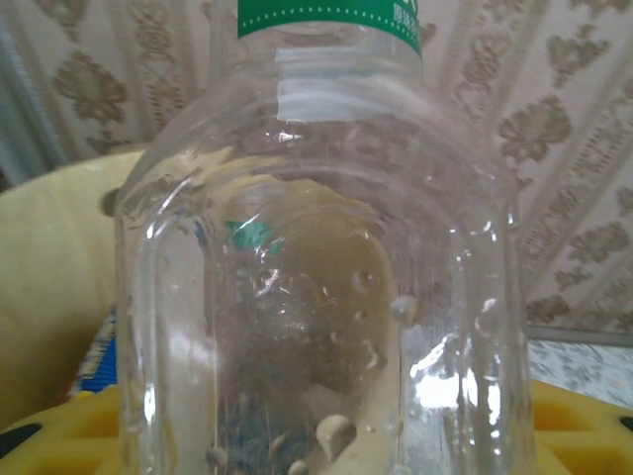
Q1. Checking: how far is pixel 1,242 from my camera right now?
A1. 24.7 centimeters.

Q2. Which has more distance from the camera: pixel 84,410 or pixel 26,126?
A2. Pixel 26,126.

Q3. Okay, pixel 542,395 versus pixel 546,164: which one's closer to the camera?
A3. Pixel 542,395.

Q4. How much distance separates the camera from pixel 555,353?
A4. 52.9 centimeters.

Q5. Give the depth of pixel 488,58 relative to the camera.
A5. 32.3 centimeters.

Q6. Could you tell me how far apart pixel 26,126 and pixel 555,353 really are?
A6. 68.9 centimeters.

